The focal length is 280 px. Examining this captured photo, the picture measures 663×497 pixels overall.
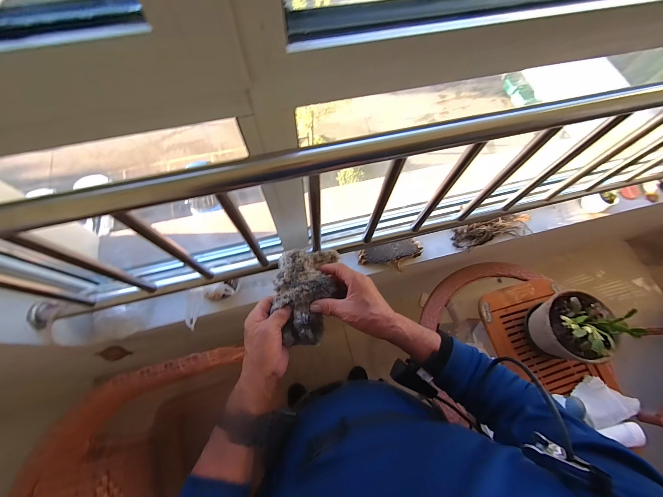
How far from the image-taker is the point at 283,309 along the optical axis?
0.434 metres

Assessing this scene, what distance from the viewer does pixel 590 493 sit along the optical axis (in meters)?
0.209

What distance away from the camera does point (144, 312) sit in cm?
75.2

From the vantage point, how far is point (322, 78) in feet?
2.036

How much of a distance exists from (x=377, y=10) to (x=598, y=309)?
0.855m

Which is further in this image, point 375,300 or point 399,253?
point 399,253

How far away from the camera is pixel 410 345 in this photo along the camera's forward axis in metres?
0.402

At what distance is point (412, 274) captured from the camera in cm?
155.9

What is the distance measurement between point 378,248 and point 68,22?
72.5 cm

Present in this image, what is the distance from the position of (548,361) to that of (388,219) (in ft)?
2.140

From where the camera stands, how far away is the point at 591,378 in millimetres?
808

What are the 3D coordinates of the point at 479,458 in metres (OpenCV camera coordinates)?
(0.124, 0.176, 0.237)

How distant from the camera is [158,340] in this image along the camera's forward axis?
92.5 centimetres

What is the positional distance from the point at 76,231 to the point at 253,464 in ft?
2.680

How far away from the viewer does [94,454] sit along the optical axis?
73.9cm

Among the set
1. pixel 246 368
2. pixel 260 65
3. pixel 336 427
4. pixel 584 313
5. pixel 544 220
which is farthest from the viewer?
pixel 544 220

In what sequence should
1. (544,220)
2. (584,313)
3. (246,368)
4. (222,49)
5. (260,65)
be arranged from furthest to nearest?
(544,220) > (584,313) > (246,368) > (260,65) > (222,49)

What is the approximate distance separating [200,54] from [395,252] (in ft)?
2.196

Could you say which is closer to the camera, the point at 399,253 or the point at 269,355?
the point at 269,355

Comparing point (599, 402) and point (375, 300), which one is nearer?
point (375, 300)

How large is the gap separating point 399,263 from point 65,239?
0.921 m

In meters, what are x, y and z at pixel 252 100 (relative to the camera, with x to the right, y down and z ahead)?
(-0.095, -0.179, 0.341)

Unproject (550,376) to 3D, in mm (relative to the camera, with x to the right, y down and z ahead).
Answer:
(648, 380, 834)
